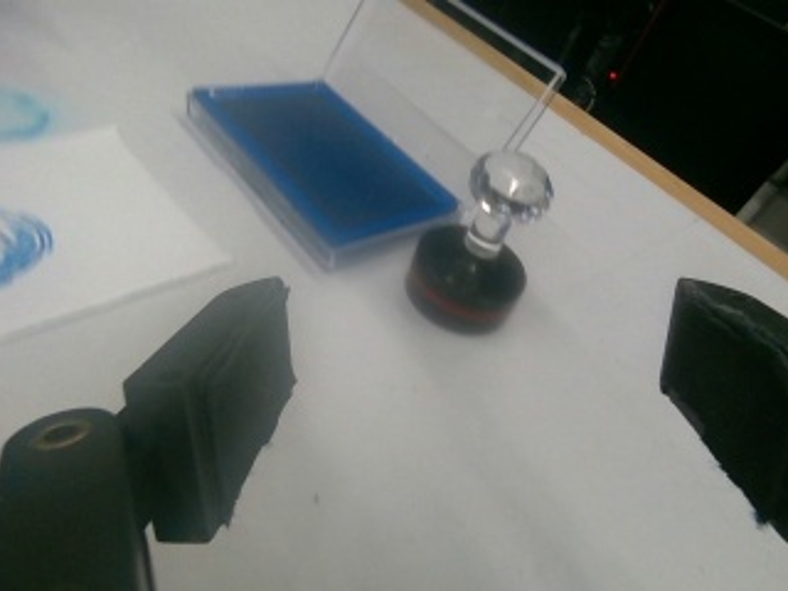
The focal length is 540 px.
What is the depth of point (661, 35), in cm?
166.8
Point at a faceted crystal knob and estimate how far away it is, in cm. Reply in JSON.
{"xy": [510, 183], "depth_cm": 20.7}
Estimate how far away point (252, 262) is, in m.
0.23
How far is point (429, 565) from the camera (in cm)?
16.4
